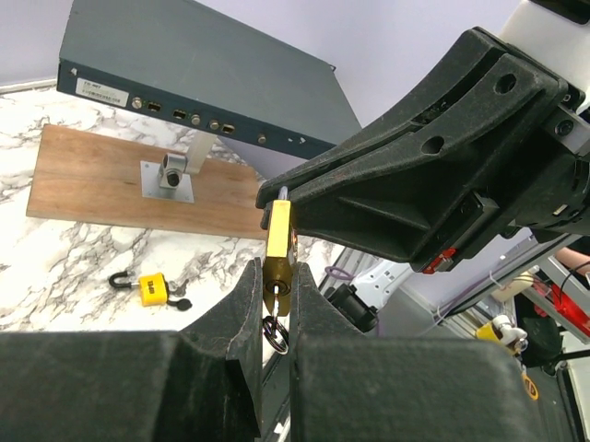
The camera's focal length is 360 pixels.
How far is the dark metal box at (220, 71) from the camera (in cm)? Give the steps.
Actual size ≈ 43.9 cm
Endpoints: (65, 29), (351, 108)
Size in pixels = √((351 − 65)² + (108 − 29)²) = 297 px
Depth = focal length × actual size ÷ size in pixels = 360 × 43.9 ÷ 297 = 53.2 cm
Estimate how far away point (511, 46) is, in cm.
15.3
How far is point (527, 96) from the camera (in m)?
0.125
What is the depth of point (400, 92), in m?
0.728
